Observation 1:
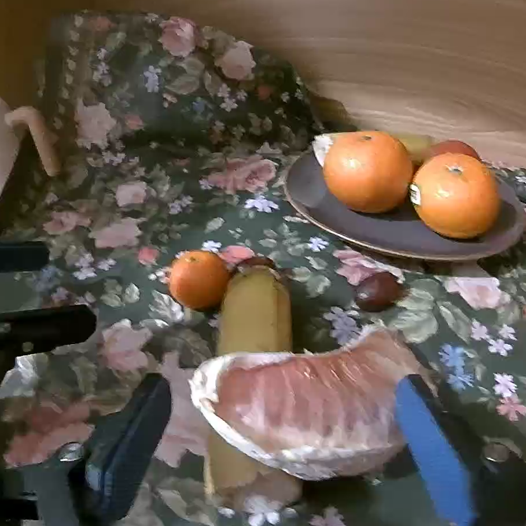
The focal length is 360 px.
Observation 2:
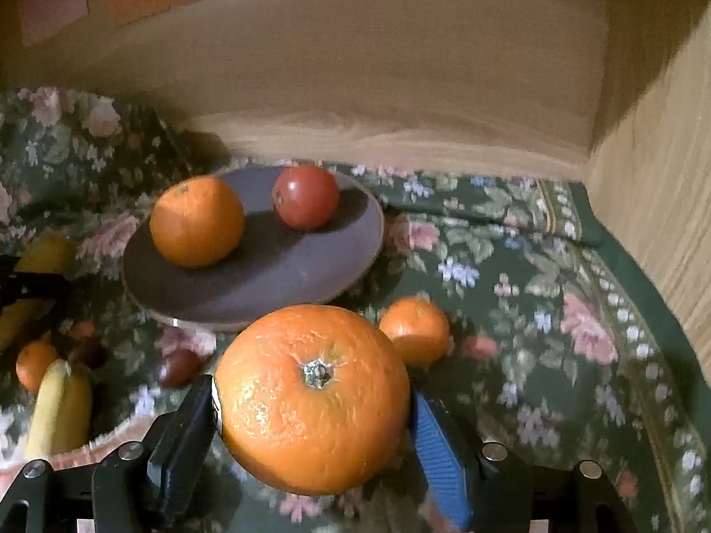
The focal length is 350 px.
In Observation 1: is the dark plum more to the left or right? right
